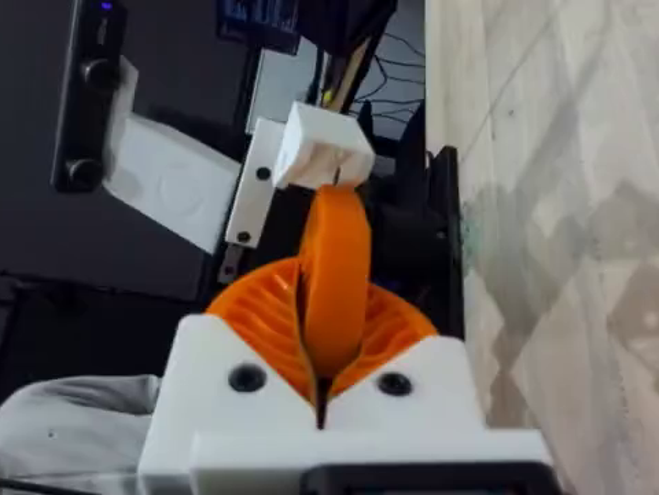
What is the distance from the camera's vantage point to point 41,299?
1593mm

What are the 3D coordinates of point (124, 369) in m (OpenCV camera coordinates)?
(-0.657, 0.389, 1.582)

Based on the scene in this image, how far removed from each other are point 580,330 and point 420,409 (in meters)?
0.18

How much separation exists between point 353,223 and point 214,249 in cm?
15.1

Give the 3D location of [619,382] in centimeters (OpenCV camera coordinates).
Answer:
(13.7, 6.4, 24.4)

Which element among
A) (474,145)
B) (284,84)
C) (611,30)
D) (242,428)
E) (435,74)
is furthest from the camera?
(284,84)

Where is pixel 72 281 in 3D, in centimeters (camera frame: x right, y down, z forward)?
(-85.9, 11.2, 163.5)

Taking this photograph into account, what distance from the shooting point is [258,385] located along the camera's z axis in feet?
0.48

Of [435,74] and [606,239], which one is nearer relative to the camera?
[606,239]

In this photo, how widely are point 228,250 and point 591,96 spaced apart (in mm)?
234

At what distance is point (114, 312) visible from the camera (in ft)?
5.30

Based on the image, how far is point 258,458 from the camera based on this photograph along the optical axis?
0.362 ft

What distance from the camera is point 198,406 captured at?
0.13m

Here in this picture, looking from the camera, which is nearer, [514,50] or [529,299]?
[529,299]

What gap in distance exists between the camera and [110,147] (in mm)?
305

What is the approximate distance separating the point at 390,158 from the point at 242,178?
181.0 centimetres

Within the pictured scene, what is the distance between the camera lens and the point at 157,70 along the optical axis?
1.99 meters

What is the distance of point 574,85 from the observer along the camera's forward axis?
0.32 meters

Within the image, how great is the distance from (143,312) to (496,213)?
1.46 metres

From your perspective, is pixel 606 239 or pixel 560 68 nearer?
pixel 606 239

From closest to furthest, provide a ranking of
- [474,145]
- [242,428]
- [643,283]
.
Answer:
[242,428], [643,283], [474,145]

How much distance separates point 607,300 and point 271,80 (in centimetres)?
211.7

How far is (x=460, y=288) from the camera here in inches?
16.50
